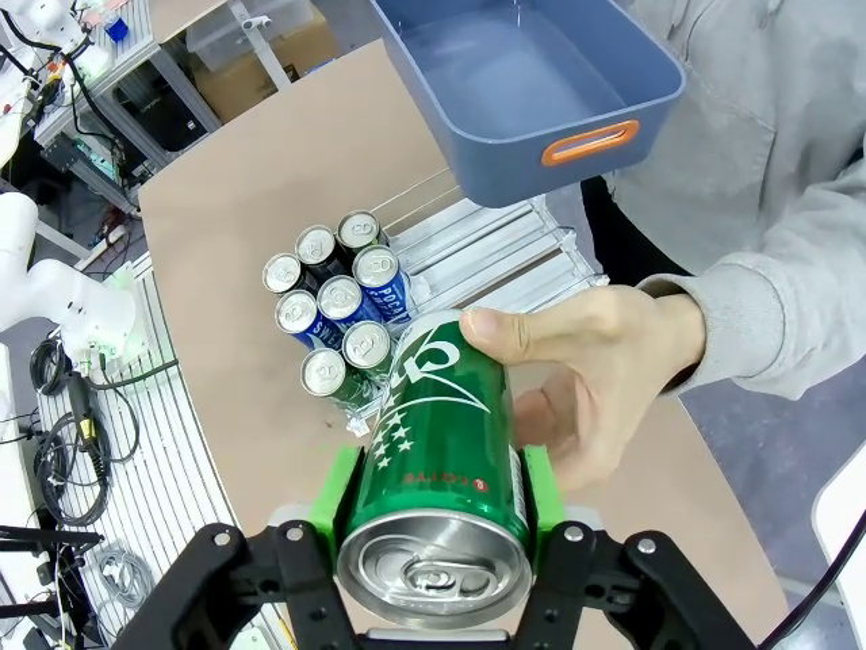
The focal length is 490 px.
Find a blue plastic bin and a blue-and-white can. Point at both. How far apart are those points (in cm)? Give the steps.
Blue plastic bin: pixel (543, 95), depth ≈ 40.6 cm
Blue-and-white can: pixel (376, 271), depth ≈ 52.7 cm
Difference across the image ≈ 22.4 cm
Depth difference = 52.7 - 40.6 = 12.1 cm
Straight-line distance = sqrt(difference across the image^2 + depth difference^2) = sqrt(22.4^2 + 12.1^2) = 25.5 cm
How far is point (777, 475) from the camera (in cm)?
128.1
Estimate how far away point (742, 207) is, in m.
0.429
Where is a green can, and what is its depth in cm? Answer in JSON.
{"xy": [326, 375], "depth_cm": 50.1}
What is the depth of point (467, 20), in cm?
44.0
